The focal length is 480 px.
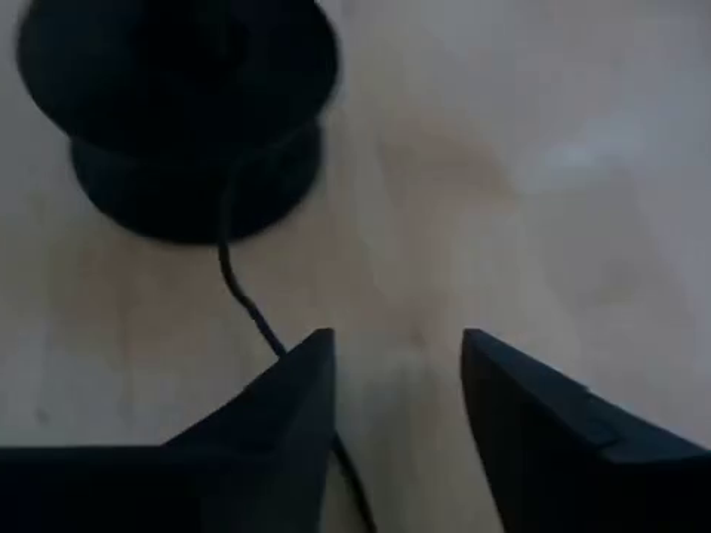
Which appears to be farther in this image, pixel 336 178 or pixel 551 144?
pixel 551 144

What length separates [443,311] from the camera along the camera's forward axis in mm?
134

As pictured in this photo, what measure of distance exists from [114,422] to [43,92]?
0.071 m

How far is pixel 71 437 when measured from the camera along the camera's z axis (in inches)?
3.91

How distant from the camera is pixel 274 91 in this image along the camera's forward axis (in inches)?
4.44

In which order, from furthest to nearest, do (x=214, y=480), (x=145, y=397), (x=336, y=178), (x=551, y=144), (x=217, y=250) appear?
(x=551, y=144) > (x=336, y=178) > (x=217, y=250) > (x=145, y=397) > (x=214, y=480)

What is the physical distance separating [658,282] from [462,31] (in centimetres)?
12.2

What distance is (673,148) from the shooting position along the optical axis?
193 millimetres

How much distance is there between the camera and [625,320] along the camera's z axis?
14.7cm

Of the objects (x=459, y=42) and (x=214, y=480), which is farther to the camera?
(x=459, y=42)

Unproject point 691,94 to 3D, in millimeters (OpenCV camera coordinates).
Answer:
(149, -77, 213)

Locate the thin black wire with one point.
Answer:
(248, 302)

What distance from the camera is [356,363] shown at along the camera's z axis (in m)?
0.122

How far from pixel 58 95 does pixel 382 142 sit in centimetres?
9.2

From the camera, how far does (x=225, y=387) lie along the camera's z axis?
0.361 feet

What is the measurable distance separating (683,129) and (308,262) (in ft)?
0.570

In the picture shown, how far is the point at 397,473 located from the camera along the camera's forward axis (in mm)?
112

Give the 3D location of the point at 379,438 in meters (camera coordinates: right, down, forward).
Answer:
(0.006, 0.041, 0.115)
